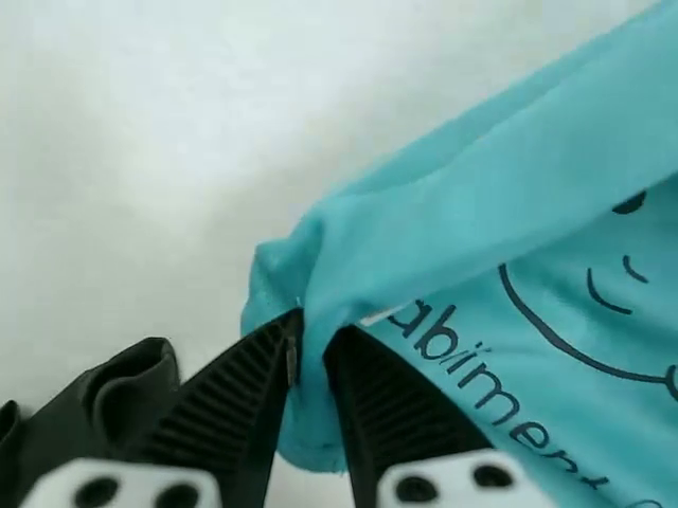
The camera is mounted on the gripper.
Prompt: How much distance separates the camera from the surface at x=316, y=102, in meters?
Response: It's roughly 0.183 m from the lens.

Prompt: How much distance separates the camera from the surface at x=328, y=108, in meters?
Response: It's roughly 0.182 m from the lens.

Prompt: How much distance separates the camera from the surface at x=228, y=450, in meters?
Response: It's roughly 0.084 m from the lens.

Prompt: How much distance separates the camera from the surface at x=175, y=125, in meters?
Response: It's roughly 0.195 m from the lens.

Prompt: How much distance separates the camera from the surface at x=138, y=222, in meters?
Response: It's roughly 0.204 m from the lens.

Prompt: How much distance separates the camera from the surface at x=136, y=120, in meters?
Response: It's roughly 0.198 m from the lens.

